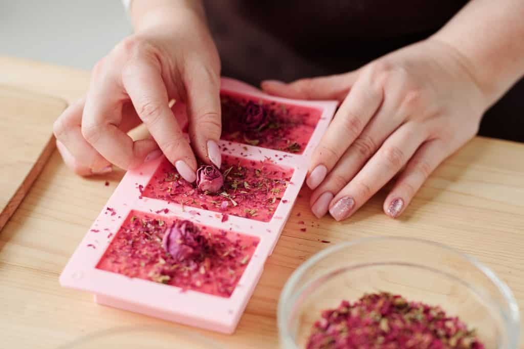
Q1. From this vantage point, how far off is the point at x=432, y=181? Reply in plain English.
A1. From the viewpoint of this photo, the point at x=432, y=181 is 0.701 meters away.

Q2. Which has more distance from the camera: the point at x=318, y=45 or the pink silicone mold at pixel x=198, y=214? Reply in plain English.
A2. Looking at the pink silicone mold at pixel x=198, y=214 and the point at x=318, y=45, the one further back is the point at x=318, y=45.

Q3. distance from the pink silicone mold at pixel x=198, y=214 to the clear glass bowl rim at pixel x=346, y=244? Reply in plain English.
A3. The distance from the pink silicone mold at pixel x=198, y=214 to the clear glass bowl rim at pixel x=346, y=244 is 0.107 meters.

